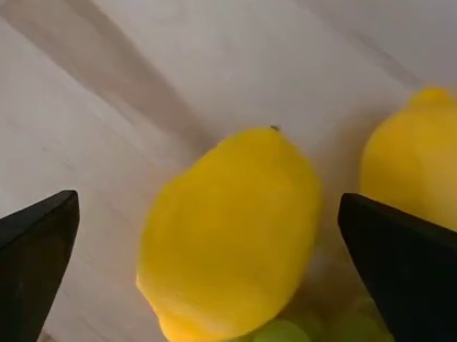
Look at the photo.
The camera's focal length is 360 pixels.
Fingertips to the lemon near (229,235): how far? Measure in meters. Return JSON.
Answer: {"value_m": 0.014}
